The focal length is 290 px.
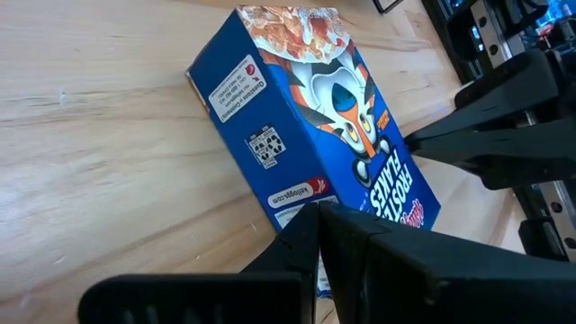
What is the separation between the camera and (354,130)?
4.74 inches

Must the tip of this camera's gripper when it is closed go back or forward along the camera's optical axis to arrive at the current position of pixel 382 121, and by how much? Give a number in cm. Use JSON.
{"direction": "forward", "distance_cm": 3.2}

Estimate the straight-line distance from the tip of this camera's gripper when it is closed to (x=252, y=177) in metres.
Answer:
0.030

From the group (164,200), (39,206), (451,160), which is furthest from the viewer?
(451,160)

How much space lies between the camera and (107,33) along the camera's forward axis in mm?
99

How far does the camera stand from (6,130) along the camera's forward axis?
74mm

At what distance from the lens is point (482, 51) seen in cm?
20.6

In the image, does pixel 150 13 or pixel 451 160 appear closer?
pixel 150 13

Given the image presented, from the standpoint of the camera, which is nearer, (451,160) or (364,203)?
(364,203)

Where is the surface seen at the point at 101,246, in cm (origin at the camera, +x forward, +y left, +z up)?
(7.9, 5.2, -2.2)

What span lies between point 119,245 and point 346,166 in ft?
0.257

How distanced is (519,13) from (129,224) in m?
0.243

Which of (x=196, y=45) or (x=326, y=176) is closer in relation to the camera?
(x=326, y=176)

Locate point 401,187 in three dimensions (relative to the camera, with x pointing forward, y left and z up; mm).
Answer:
(134, -51, -11)

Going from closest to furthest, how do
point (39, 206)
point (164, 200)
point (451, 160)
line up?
point (39, 206) < point (164, 200) < point (451, 160)

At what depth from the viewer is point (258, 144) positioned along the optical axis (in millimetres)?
111

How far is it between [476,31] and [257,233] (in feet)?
0.693

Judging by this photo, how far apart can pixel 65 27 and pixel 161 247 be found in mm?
76

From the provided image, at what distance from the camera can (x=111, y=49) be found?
0.098 m

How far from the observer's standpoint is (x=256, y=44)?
9.7cm

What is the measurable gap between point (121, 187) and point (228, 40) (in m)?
0.060

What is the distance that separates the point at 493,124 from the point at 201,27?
6.17 inches

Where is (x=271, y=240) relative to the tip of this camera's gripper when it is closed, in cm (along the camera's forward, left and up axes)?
(0.7, 1.8, -1.1)

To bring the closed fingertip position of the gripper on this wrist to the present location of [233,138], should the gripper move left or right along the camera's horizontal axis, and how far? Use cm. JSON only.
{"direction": "left", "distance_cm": 3.3}

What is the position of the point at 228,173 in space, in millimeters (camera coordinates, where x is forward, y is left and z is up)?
(113, 24, -3)

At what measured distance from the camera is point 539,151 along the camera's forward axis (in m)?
0.148

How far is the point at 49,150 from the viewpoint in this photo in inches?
3.09
